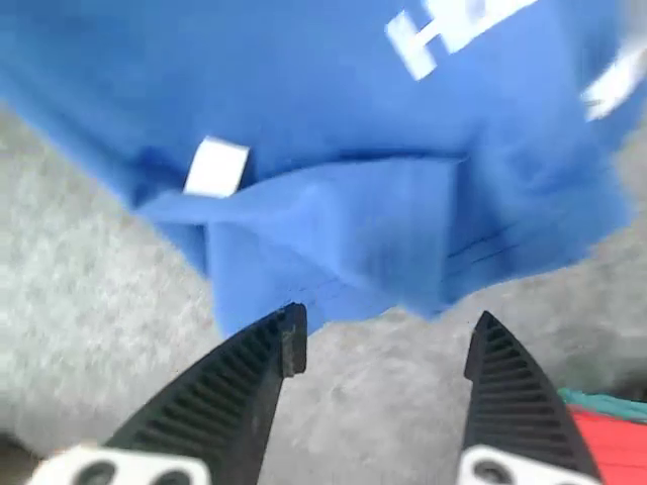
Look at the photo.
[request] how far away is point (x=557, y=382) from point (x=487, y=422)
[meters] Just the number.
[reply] 0.157
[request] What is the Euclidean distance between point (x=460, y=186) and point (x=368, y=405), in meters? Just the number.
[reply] 0.114
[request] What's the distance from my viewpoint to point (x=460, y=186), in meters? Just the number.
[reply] 0.177
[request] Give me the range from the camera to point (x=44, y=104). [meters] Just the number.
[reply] 0.165
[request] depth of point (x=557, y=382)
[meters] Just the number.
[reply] 0.217
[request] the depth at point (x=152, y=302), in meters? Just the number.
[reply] 0.199
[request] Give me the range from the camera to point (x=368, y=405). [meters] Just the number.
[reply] 0.221
